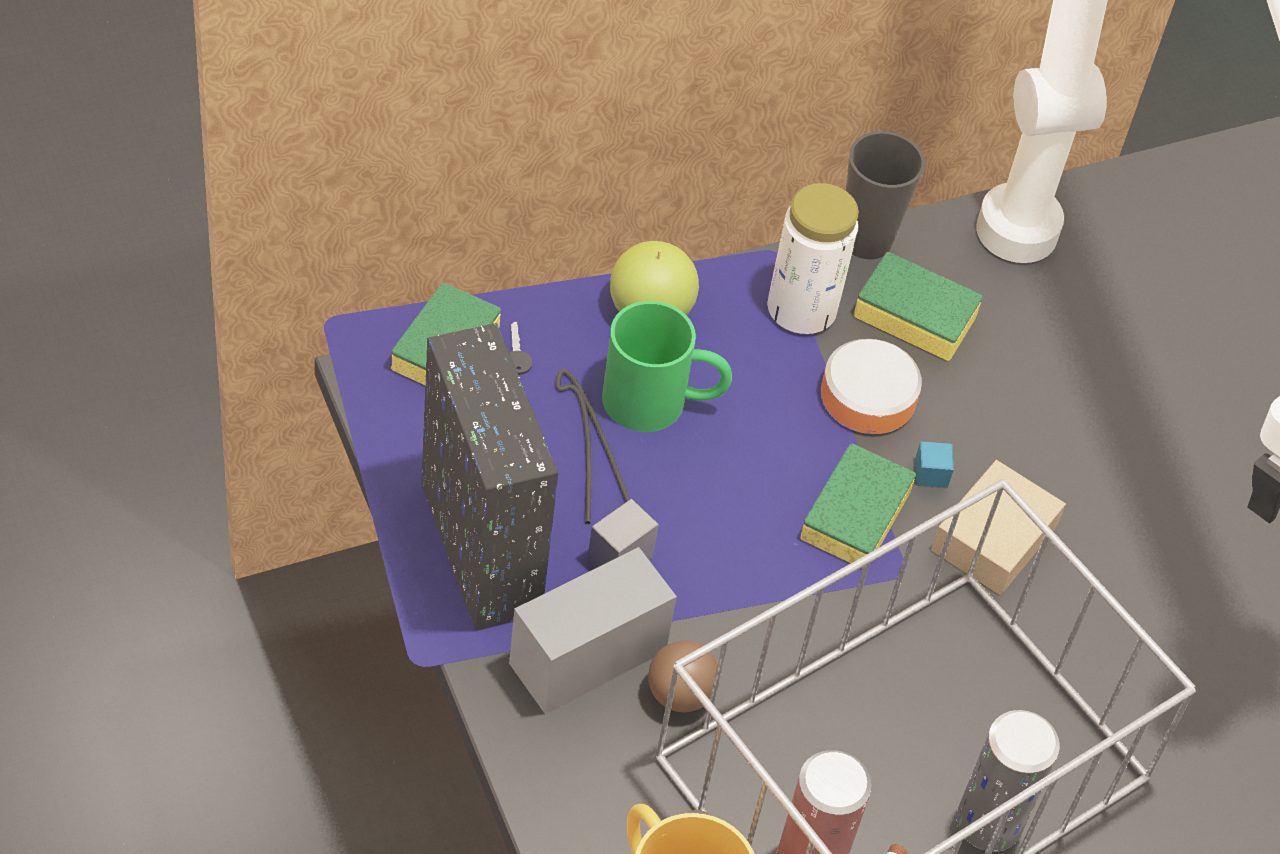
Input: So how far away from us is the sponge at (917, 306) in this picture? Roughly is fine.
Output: Roughly 2.2 m.
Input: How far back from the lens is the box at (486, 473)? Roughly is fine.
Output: Roughly 1.9 m.
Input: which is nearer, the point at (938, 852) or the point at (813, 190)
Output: The point at (938, 852).
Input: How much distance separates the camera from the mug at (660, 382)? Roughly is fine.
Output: Roughly 2.1 m.
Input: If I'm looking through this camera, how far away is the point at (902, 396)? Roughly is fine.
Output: Roughly 2.2 m.
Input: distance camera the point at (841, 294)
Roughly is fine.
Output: Roughly 2.2 m.
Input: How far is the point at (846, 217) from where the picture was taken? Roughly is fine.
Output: Roughly 2.1 m.
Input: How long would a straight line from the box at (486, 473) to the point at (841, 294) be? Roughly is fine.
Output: Roughly 0.5 m.
